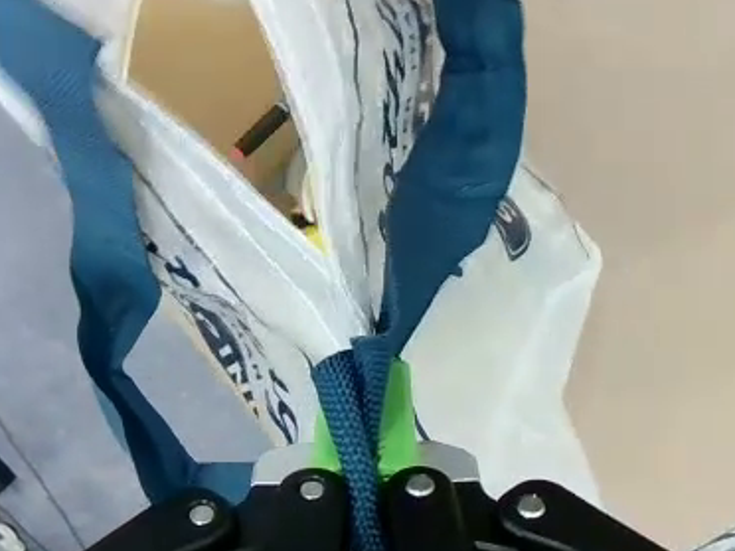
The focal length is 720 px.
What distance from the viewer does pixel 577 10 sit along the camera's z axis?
382mm

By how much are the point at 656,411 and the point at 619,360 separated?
52mm

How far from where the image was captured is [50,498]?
1764 millimetres

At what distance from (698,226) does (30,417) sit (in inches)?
66.98

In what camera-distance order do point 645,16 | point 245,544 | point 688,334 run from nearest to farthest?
point 245,544 < point 645,16 < point 688,334

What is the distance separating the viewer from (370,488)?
0.385 ft

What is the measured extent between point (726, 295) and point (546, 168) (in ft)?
0.49

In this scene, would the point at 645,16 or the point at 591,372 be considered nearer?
the point at 645,16

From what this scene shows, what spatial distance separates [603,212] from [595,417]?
146 mm

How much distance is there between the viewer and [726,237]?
416 millimetres

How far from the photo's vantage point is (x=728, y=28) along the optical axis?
37.2 centimetres

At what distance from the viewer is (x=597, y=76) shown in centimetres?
39.3

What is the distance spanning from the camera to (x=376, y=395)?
5.09 inches

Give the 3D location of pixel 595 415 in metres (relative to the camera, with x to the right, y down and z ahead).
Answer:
(0.156, 0.098, 0.470)

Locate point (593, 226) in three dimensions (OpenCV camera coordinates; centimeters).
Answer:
(13.9, -3.0, 42.4)

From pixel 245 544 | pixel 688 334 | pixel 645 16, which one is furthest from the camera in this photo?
pixel 688 334

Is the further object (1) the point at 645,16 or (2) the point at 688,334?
(2) the point at 688,334

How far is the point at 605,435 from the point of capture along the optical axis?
18.67 inches

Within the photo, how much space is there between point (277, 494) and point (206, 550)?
0.053 ft

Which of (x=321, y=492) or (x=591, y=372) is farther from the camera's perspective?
(x=591, y=372)

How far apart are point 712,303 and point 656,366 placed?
0.186 ft

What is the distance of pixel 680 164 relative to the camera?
0.40 meters

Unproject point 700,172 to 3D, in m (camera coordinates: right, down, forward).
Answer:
(0.204, -0.062, 0.404)
